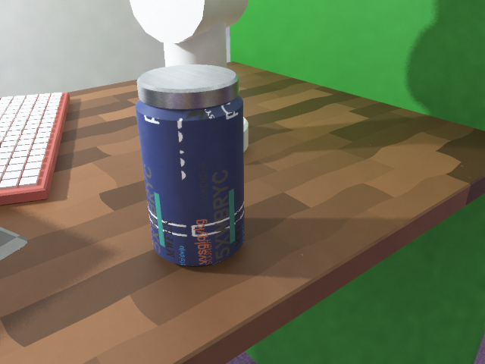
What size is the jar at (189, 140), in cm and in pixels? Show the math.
Actual size ~ 15.7 cm
Edges: (188, 64), (192, 266)
Size in the image = sqrt((192 - 188)**2 + (266 - 64)**2) = 202 px
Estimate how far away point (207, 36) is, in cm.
47.8
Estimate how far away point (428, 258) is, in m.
0.753
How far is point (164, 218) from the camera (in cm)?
33.4
